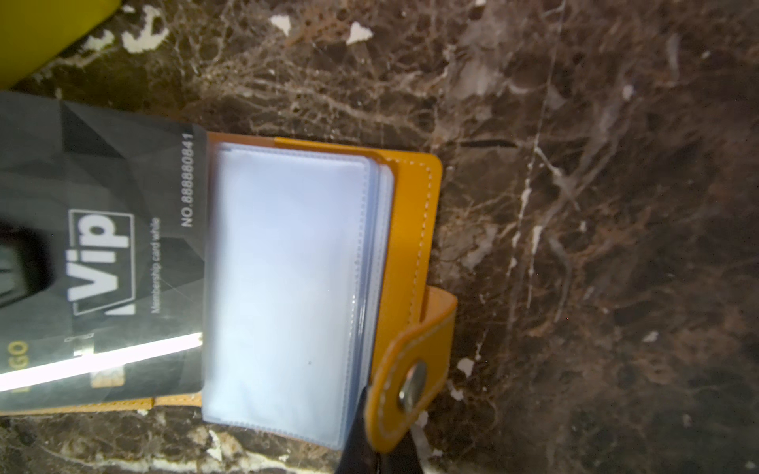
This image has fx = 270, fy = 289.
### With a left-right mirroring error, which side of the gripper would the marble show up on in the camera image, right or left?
left

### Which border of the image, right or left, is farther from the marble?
left

